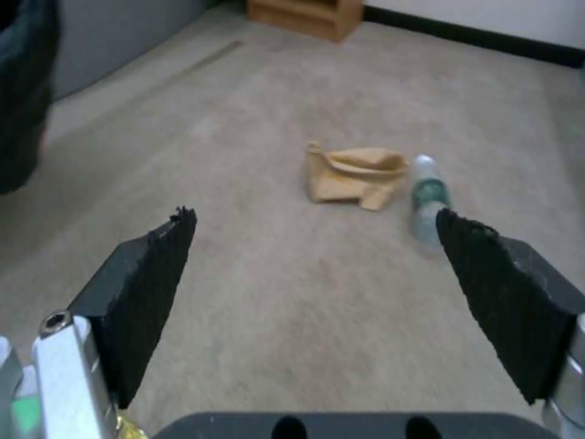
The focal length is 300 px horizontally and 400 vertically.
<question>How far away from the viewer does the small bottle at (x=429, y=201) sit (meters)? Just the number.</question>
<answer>0.466</answer>
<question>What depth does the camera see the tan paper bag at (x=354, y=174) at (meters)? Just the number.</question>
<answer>0.534</answer>
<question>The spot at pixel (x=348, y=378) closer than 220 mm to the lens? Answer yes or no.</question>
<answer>no</answer>
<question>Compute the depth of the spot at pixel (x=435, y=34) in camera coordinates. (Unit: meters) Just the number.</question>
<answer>1.235</answer>
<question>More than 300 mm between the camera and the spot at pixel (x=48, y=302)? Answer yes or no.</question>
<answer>yes</answer>
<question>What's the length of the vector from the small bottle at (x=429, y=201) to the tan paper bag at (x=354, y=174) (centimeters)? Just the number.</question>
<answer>13.1</answer>
